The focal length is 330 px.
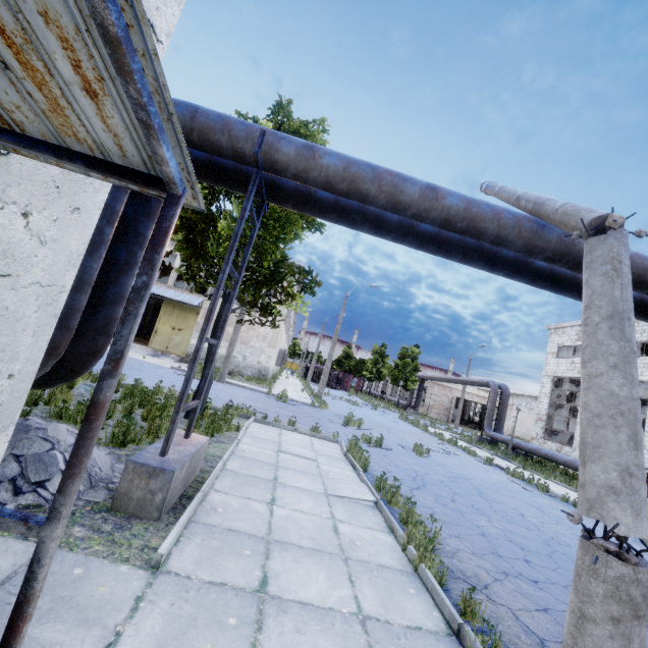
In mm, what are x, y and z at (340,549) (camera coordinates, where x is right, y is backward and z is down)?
(221, -4331, 3003)

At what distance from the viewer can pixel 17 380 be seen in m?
3.12

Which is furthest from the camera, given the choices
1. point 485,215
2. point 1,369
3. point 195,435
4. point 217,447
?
point 217,447

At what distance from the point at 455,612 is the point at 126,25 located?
5.14m

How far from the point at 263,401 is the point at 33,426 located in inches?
478

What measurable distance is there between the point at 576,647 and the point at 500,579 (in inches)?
100

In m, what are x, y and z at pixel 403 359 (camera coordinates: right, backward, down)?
(10.97, -44.77, 4.82)

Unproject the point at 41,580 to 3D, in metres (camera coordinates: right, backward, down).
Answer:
(-1.41, -1.62, 1.27)

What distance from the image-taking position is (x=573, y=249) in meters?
4.93

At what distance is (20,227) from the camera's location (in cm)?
270

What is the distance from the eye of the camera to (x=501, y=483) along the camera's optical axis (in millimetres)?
12216

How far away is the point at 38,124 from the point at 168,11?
3.17m

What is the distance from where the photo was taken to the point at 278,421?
11127 millimetres

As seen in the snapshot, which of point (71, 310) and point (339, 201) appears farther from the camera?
point (339, 201)

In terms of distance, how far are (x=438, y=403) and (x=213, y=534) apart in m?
45.8

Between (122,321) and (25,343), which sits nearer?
(122,321)

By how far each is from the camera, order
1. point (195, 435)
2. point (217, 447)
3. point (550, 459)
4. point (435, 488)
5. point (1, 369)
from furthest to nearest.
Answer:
point (550, 459) > point (435, 488) > point (217, 447) > point (195, 435) > point (1, 369)

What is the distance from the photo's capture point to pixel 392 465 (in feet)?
33.4

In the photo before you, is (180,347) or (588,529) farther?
(180,347)

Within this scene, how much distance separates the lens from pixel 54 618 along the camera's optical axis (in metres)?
2.32

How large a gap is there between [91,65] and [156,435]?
20.0ft

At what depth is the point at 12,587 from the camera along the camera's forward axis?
248 cm

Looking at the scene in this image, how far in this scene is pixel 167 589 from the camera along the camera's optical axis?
9.41 ft
